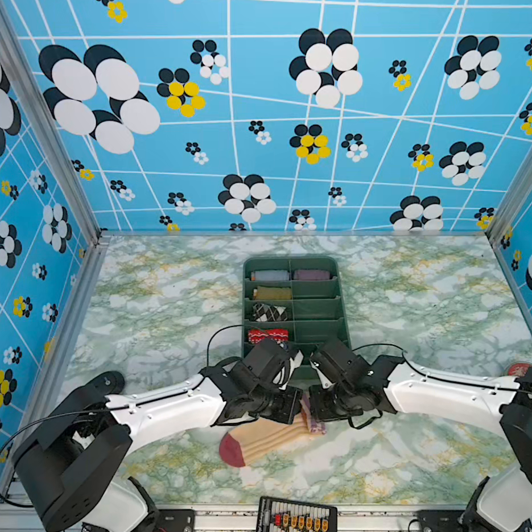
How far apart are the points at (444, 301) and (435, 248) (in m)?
0.184
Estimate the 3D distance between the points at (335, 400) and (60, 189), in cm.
87.0
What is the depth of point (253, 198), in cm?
118.0
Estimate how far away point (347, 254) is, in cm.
117.6
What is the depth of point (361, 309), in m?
1.060
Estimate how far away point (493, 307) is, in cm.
106.0
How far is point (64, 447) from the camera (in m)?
0.468
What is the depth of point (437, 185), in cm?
112.9
